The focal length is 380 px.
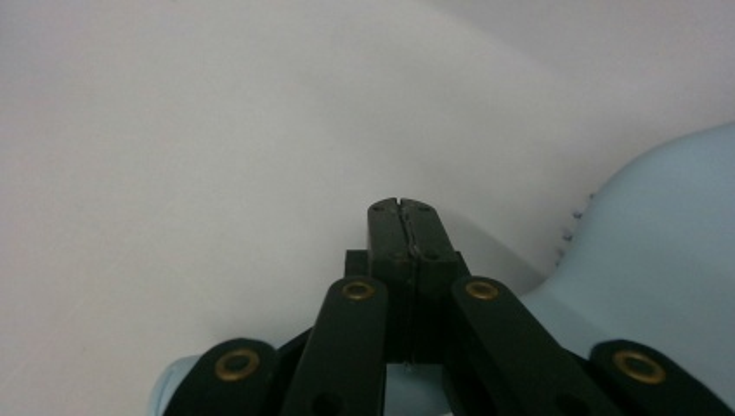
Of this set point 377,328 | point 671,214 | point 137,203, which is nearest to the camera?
point 377,328

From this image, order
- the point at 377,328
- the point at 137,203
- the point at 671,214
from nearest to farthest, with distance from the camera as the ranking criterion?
1. the point at 377,328
2. the point at 671,214
3. the point at 137,203

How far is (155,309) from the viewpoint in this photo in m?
0.129

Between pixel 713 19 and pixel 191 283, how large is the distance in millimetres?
198

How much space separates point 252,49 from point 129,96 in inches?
2.16

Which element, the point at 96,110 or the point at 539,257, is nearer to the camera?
the point at 539,257

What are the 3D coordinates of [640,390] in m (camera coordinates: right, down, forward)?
(0.037, 0.025, 0.051)

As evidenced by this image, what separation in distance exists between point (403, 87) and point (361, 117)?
0.019 meters

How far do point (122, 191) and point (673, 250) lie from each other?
181mm

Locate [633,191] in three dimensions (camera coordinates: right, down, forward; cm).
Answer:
(8.3, -0.5, 11.6)

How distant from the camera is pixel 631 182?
11.7cm

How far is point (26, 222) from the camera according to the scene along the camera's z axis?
14.5 cm

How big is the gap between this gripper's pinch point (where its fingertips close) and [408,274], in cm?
3.7

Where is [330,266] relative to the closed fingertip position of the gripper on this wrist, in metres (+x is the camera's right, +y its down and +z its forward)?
(-0.021, 0.013, 0.011)

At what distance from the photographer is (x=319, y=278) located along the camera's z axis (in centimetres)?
12.3

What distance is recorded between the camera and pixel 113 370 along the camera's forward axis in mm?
125

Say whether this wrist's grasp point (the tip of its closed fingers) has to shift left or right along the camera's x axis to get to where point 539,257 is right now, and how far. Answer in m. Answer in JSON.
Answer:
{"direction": "right", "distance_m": 0.044}

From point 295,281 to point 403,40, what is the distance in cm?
9.7

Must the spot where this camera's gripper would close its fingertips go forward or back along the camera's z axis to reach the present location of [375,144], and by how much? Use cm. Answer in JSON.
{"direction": "forward", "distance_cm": 2.0}

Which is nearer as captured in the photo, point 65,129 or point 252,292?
point 252,292

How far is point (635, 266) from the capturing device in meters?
0.095

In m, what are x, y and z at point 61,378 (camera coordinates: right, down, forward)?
(-0.103, 0.058, 0.127)

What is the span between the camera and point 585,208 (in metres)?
0.117

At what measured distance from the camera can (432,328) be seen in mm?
77

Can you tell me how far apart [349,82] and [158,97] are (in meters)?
0.078

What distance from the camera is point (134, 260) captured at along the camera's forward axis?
0.441ft

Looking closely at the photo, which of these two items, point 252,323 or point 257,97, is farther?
point 257,97
